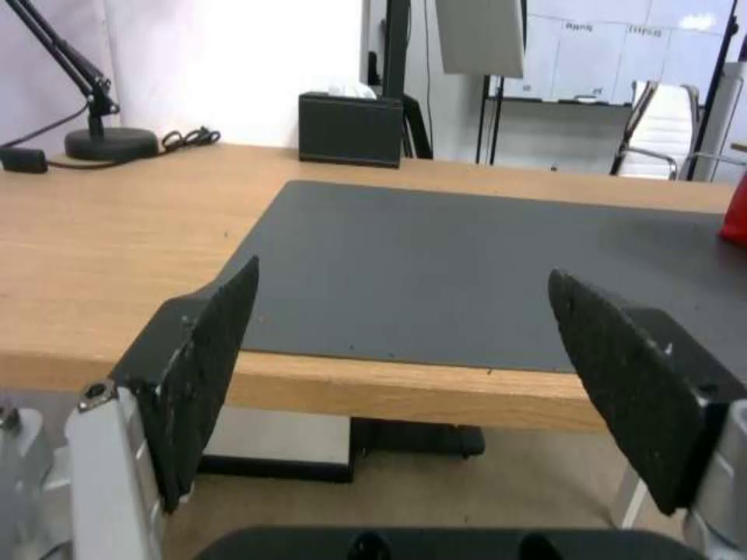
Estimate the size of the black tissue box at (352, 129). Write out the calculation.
True span ≈ 19.9 cm
Edge pixels: (299, 126), (401, 133)
Apparent span = √((401 - 299)² + (133 - 126)²) = 102 px
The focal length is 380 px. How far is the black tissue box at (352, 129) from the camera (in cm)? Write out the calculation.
Distance from the camera = focal length × true span / apparent span = 380 × 19.9 / 102 = 74.1 cm
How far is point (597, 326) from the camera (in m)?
0.101
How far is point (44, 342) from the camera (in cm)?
26.5
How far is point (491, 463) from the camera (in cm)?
132.9
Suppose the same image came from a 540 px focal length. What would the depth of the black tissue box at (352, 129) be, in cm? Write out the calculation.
Distance from the camera = focal length × true span / apparent span = 540 × 19.9 / 102 = 105.4 cm
